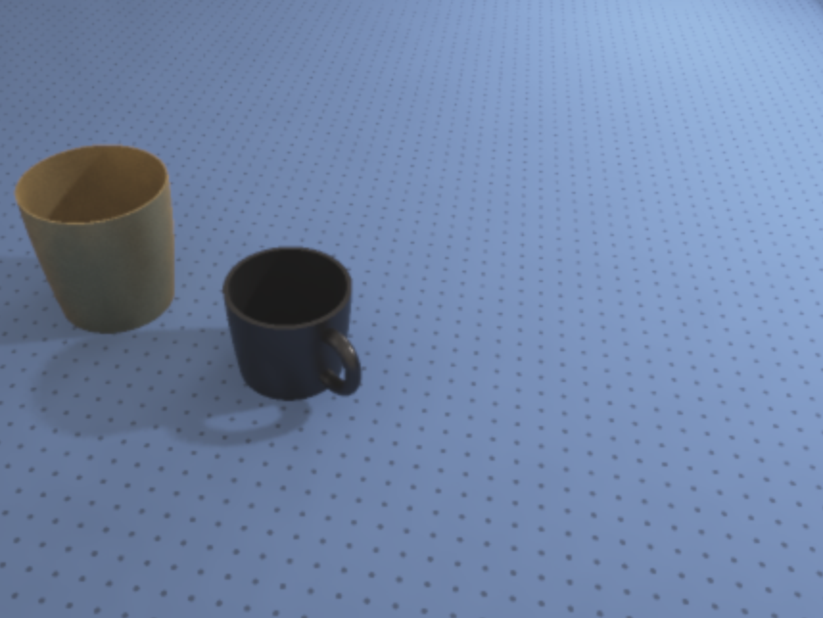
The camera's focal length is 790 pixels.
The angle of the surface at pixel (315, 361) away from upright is 4°.
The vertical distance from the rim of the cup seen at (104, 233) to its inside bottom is 0.094 meters.
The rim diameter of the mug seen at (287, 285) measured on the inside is 0.071 meters.
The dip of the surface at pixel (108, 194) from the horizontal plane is 86°.
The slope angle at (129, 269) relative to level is 86°.
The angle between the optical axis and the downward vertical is 49°.
